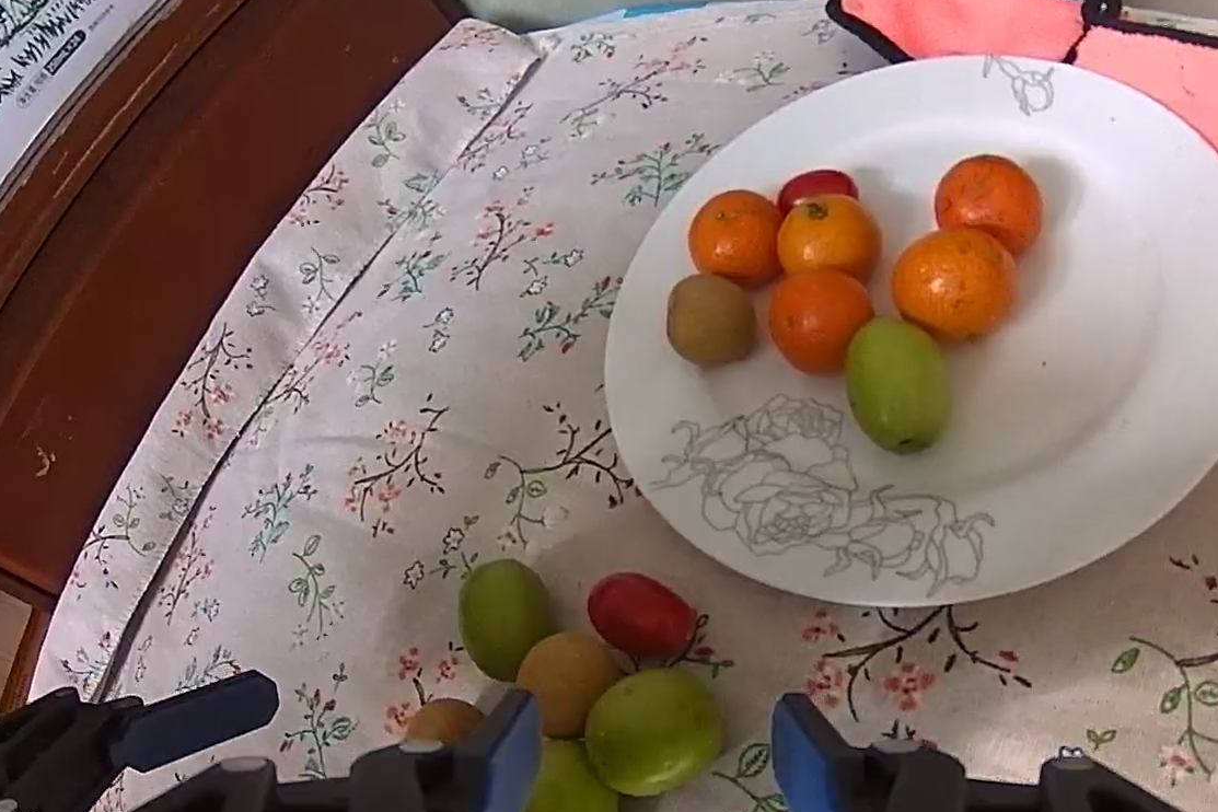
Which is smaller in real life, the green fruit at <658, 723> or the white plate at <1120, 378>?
the green fruit
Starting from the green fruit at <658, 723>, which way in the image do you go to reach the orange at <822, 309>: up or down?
up
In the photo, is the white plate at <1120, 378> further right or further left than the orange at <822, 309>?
right
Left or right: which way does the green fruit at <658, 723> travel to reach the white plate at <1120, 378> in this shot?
right
